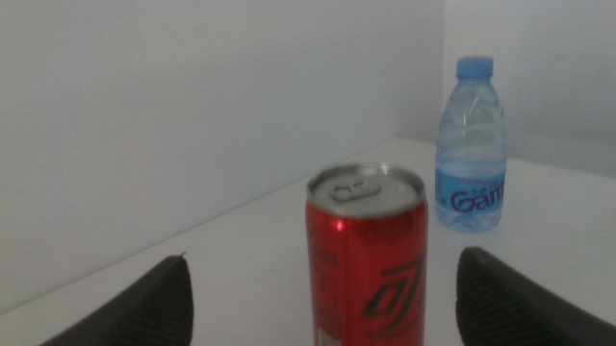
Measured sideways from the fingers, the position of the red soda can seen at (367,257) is 0.024 m right.
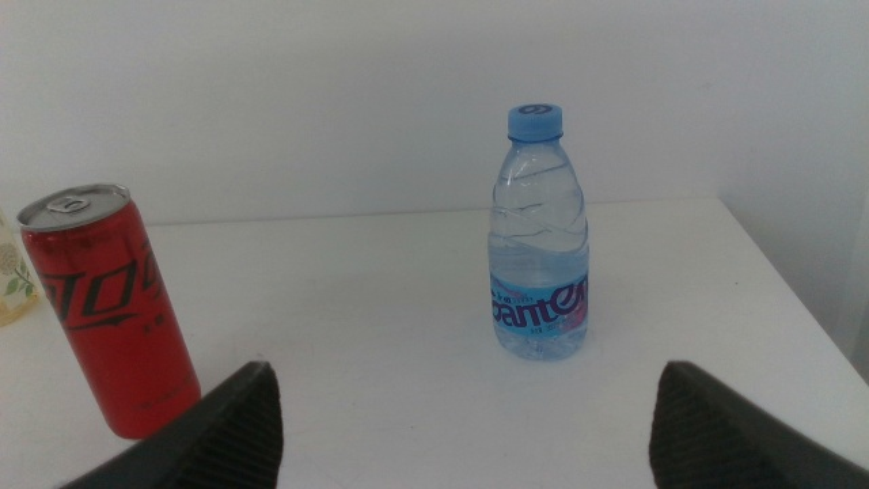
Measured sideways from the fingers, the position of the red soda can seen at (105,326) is 0.183 m left.
